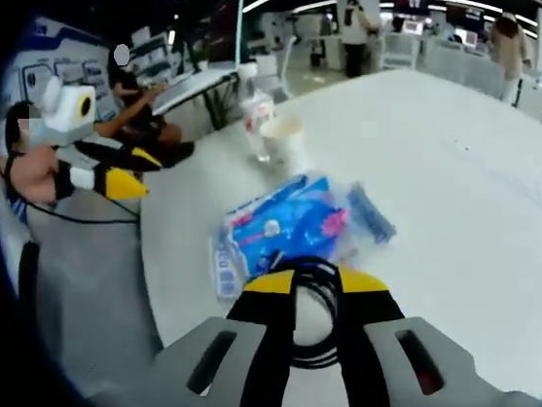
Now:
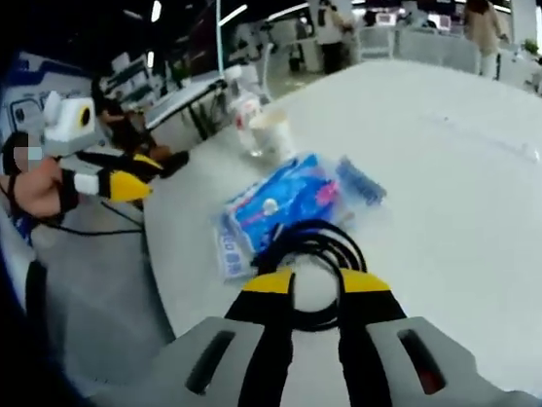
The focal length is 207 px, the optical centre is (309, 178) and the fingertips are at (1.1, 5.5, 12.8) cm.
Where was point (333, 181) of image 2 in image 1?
[342, 210]
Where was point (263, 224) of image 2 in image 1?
[262, 246]
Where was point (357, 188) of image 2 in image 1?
[367, 222]
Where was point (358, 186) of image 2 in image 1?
[368, 220]
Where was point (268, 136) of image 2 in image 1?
[277, 148]
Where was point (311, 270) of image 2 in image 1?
[308, 301]
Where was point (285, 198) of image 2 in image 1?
[289, 221]
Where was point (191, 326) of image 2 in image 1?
[190, 329]
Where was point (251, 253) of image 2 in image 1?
[246, 277]
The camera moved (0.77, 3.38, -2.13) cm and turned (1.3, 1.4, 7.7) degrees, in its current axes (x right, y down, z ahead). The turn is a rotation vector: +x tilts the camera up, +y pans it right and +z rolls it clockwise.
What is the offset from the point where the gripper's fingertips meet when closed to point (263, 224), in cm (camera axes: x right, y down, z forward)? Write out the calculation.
Match in image 1: (262, 246)
Lens distortion: too large to triangulate
Depth by eye ≈ 23.6 cm
Right of the camera ≈ -5.5 cm
Down from the camera ≈ 5.4 cm
Offset = (right, down, depth) - fingertips = (-5.5, 5.4, 23.6) - (1.1, 5.5, 12.8) = (-6.6, -0.1, 10.8) cm
Between the fingers? no
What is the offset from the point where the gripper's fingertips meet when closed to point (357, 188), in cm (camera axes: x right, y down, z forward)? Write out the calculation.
Match in image 1: (367, 222)
Lens distortion: small
Corrected for the turn = (367, 222) rotated by (-1.3, -1.4, -7.7) degrees = (368, 219)
Shift in y = 219 - 188 = 31 px
Pixels from centre = 219 - 178 = 41 px
Depth = (focal length * move down - pixels from centre * move ahead) / shift = (207 * 3.38 - 41 * (-2.13)) / 31 = (699.66 - (-87.33)) / 31 = 786.99 / 31 = 25.4 cm
Right of the camera = (x - centre x) * depth / focal length = (357 - 309) * 25.4 / 207 = 5.9 cm
Down from the camera = (y - centre y) * depth / focal length = (188 - 178) * 25.4 / 207 = 1.2 cm
Offset = (right, down, depth) - fingertips = (5.9, 1.2, 25.4) - (1.1, 5.5, 12.8) = (4.8, -4.3, 12.6) cm
Between the fingers? no
